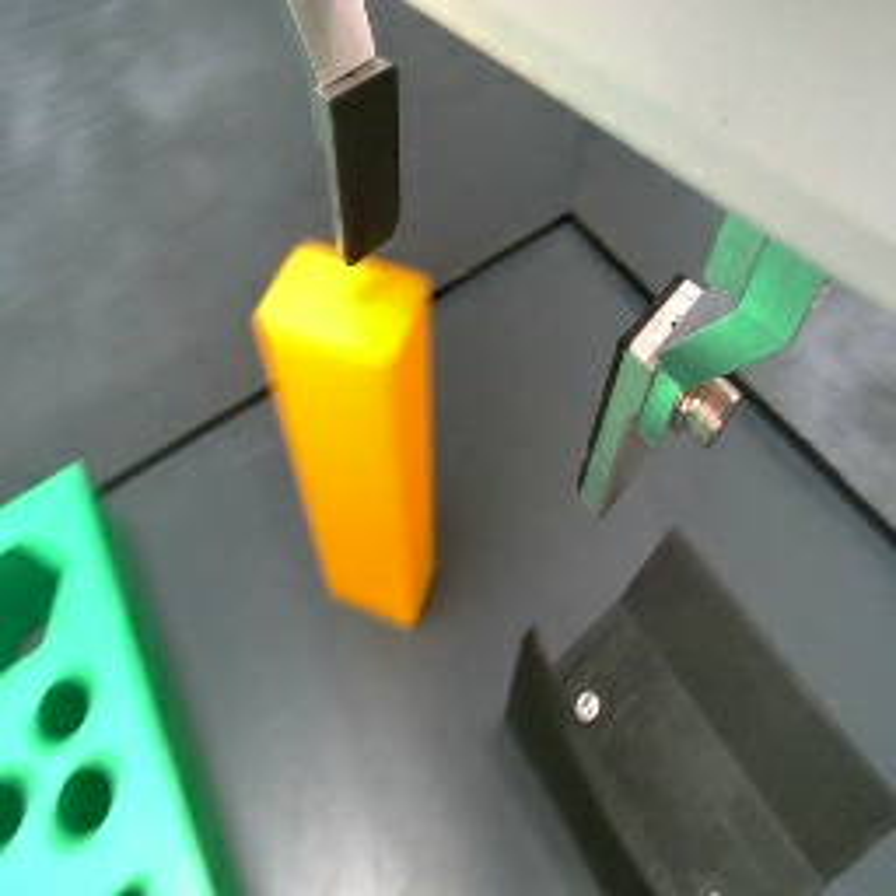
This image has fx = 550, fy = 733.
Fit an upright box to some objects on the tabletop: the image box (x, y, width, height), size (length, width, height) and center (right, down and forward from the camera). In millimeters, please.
- orange rectangular block: [252, 245, 182, 381], [52, 34, 150], [-34, 11, 237] mm

